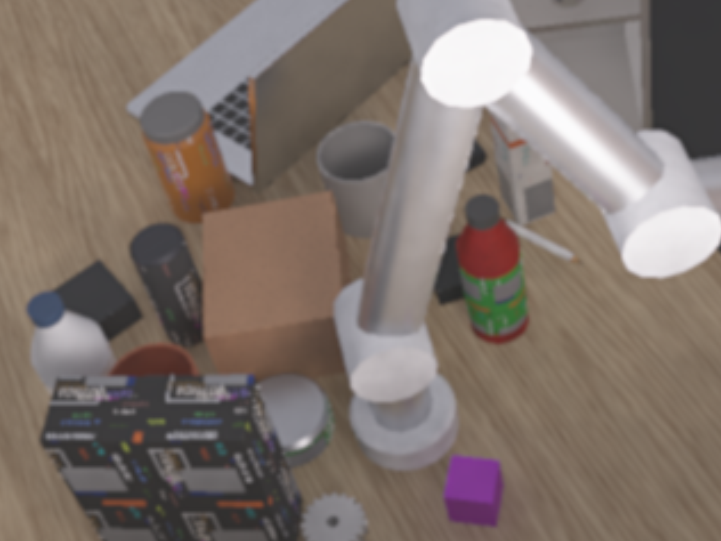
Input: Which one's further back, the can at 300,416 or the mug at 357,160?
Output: Seen from the camera, of the can at 300,416 and the mug at 357,160 the further one is the mug.
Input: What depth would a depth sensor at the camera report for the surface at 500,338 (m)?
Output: The scene depth at the surface at 500,338 is 1.27 m.
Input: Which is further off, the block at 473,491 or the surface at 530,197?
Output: Of the block at 473,491 and the surface at 530,197, the more distant from the viewpoint is the surface at 530,197.
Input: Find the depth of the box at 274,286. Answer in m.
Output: The distance from the camera to the box at 274,286 is 1.25 m.
